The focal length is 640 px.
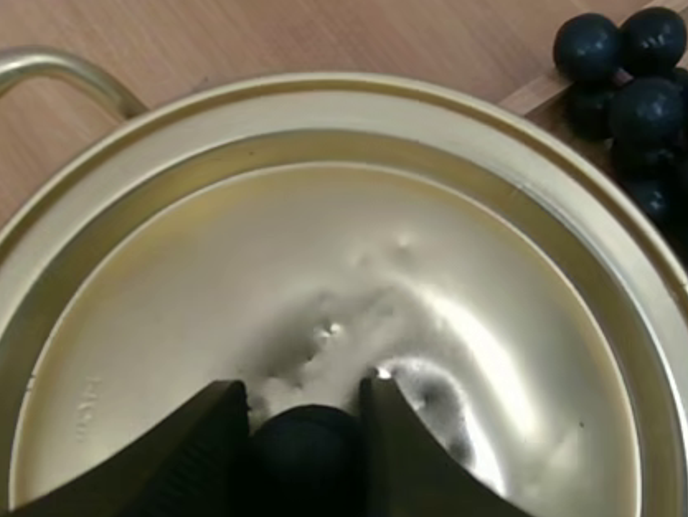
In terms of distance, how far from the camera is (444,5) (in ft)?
0.780

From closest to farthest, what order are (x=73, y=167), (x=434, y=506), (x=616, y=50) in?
(x=434, y=506), (x=73, y=167), (x=616, y=50)

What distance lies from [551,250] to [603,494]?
0.175 feet

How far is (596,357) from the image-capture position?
138 millimetres

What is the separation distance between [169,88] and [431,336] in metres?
0.144

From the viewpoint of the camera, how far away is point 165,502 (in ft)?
0.282

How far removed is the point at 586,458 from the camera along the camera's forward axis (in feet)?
0.446

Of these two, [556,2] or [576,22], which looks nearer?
[576,22]

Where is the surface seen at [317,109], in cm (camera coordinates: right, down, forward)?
(-0.6, -3.3, 14.5)

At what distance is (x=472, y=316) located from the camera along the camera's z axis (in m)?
0.143

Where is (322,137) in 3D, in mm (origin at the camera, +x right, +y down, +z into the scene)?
(-5, -27, 145)

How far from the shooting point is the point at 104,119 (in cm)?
23.0

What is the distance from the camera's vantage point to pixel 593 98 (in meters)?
0.198

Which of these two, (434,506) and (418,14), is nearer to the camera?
(434,506)

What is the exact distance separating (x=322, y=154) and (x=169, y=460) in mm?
78

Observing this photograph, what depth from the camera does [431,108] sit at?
144 millimetres

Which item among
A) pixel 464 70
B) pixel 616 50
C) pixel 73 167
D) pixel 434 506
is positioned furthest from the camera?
pixel 464 70

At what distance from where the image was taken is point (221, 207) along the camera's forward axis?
147 mm

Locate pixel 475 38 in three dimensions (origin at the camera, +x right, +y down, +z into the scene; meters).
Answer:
(0.049, -0.081, 0.235)

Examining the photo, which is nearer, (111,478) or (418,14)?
(111,478)

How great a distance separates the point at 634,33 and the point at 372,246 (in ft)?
0.376

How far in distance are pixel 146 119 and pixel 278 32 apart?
0.107 metres

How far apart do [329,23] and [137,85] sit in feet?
0.239
